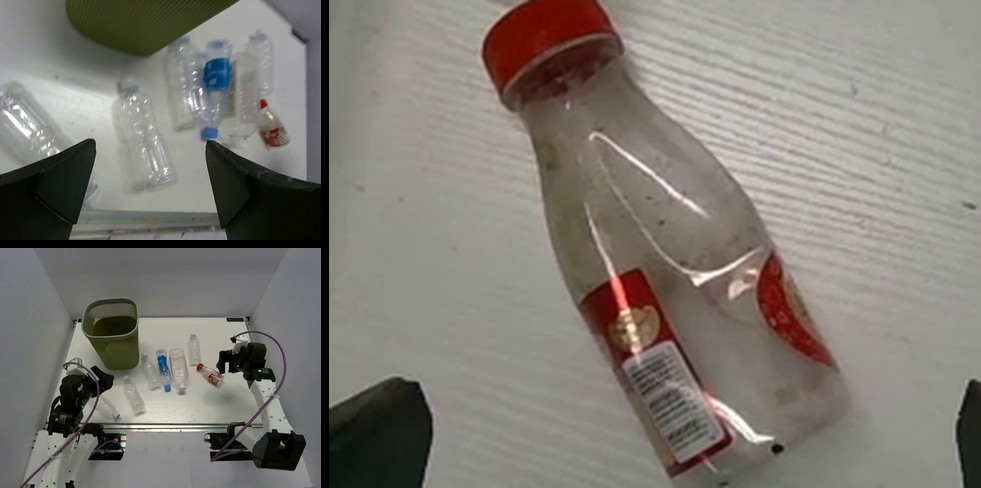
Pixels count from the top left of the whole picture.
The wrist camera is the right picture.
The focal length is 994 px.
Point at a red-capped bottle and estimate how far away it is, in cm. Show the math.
Location: (670, 294)
Edge pixels: (527, 1), (773, 455)
Apparent size = √((773 - 527)² + (455 - 1)²) = 516 px
Real size ≈ 14.6 cm
Distance = focal length × real size / apparent size = 994 × 14.6 / 516 = 28.1 cm
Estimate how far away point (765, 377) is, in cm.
26.3
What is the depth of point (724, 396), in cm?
26.1
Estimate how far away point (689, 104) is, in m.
0.317
